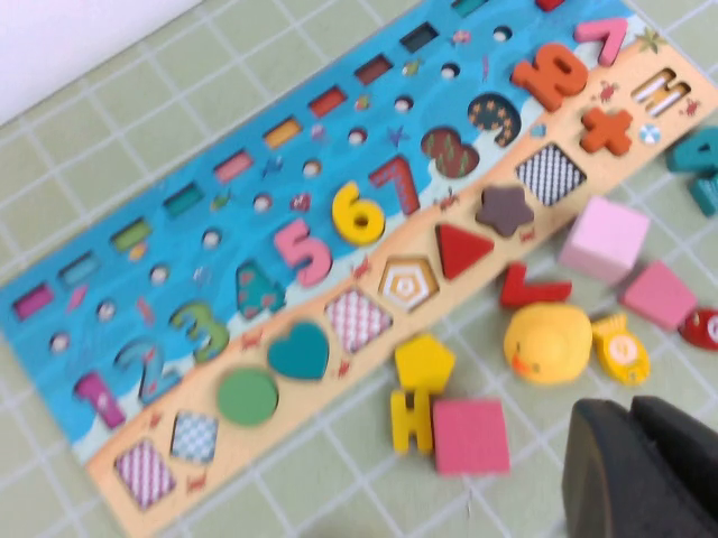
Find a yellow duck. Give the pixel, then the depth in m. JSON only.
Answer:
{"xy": [548, 343], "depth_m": 0.360}

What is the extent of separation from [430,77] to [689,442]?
401 mm

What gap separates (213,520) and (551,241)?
0.844ft

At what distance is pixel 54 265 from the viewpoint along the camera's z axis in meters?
0.43

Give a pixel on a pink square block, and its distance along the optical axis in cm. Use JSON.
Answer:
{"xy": [471, 435], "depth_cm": 35.6}

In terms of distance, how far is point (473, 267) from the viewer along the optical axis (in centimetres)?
41.4

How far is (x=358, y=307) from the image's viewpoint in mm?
408

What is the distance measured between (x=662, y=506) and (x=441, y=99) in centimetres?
40.7

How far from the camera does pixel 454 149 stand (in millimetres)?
445

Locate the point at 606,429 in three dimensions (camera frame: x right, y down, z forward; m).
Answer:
(0.035, 0.022, 0.099)

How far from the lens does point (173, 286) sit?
423mm

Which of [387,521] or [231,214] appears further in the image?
[231,214]

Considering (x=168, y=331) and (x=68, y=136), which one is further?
(x=68, y=136)

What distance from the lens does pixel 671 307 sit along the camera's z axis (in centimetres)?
39.8

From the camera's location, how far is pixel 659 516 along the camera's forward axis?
0.08 m

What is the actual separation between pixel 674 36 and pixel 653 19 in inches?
0.75

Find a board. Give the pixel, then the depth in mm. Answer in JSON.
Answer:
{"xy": [336, 212], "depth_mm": 423}

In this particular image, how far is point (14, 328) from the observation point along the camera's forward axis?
0.42 m

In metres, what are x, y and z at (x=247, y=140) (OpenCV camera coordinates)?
(-0.075, -0.090, 0.453)

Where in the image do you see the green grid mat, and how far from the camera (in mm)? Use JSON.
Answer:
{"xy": [136, 113], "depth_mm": 468}

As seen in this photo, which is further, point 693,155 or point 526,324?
point 693,155
